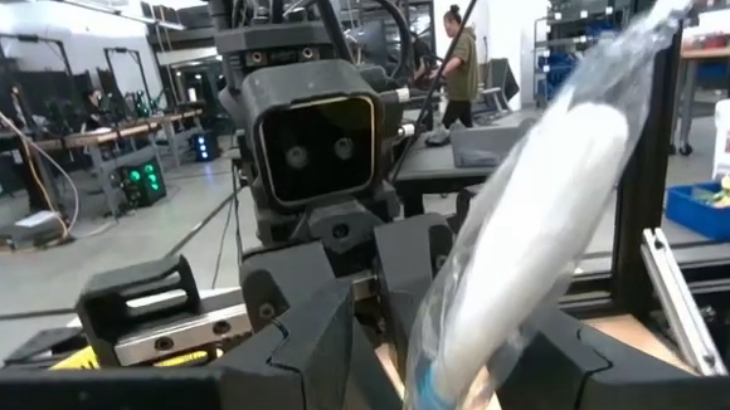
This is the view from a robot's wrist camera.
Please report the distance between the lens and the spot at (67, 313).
Roughly 2415 mm.
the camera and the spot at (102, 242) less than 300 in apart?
Yes
